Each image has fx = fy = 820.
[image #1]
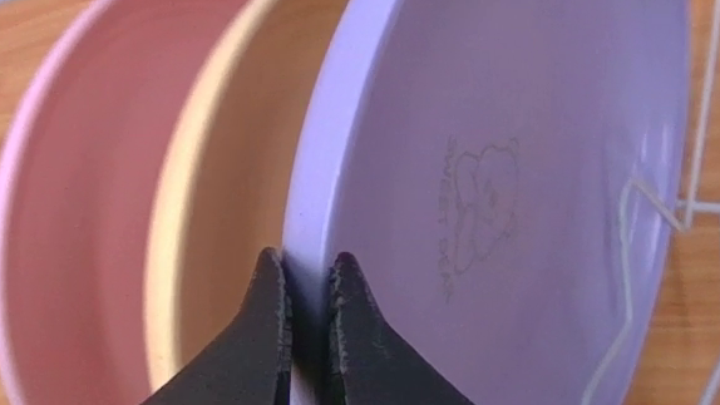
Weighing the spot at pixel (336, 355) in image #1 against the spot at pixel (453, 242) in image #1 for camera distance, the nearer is the spot at pixel (336, 355) in image #1.
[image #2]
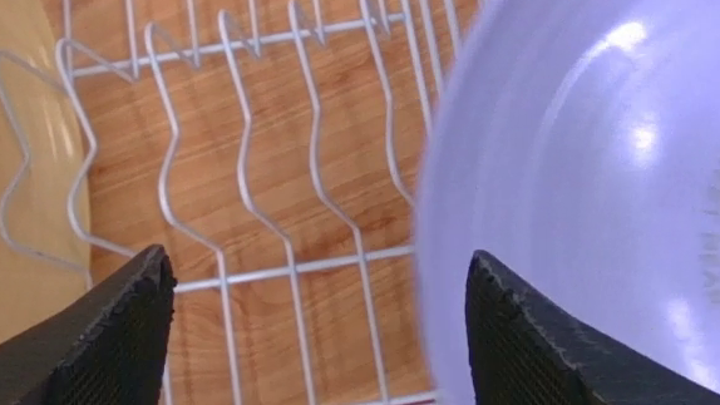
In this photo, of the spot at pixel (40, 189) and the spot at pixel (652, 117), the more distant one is the spot at pixel (40, 189).
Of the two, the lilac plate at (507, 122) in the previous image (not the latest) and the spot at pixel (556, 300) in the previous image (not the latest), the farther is the spot at pixel (556, 300) in the previous image (not the latest).
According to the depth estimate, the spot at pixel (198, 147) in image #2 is 39.4 cm from the camera.
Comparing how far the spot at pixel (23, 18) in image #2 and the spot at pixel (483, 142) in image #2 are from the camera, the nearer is the spot at pixel (483, 142) in image #2.
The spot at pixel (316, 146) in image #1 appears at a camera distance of 13.1 cm.
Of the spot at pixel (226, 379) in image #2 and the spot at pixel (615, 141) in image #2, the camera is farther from the spot at pixel (226, 379) in image #2.
